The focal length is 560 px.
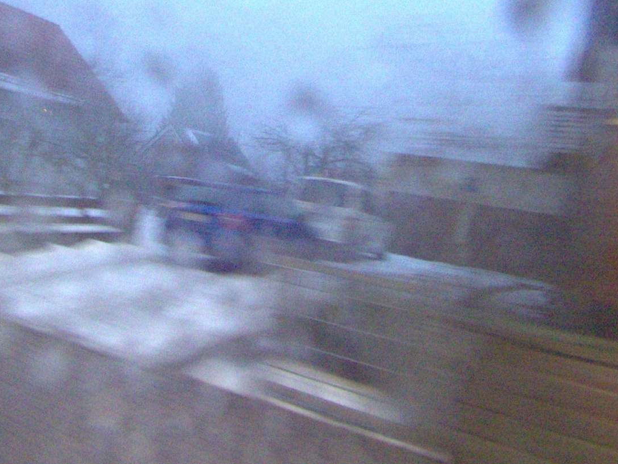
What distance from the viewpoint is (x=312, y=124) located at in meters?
32.2

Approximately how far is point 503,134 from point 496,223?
569 millimetres

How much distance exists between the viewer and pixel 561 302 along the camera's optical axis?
377cm

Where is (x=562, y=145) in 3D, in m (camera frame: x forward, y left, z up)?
(3.61, -1.53, 0.51)

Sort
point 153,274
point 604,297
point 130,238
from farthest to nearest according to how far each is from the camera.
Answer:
1. point 130,238
2. point 153,274
3. point 604,297

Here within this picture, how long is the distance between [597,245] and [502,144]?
0.91m

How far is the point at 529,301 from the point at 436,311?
2.01ft

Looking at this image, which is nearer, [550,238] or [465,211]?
[550,238]

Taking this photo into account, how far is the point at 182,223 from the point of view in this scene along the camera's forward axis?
8963mm

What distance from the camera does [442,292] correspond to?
373 cm

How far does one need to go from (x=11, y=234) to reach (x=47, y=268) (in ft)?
2.45

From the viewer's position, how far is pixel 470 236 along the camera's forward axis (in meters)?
4.00

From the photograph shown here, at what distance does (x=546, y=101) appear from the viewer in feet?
12.5

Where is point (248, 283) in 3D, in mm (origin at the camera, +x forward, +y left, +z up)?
(8334, 915, -729)

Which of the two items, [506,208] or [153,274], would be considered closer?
[506,208]

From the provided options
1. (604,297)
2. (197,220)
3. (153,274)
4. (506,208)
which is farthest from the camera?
(197,220)

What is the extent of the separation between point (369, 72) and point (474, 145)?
34.1 inches

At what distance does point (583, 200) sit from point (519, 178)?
501 millimetres

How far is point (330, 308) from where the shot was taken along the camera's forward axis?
4770 mm

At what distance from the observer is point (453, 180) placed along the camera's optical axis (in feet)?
13.6

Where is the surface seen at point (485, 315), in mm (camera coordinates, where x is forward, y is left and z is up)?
(3795, -1118, -508)

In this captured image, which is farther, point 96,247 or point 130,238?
point 130,238

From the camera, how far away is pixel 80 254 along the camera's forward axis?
343 inches
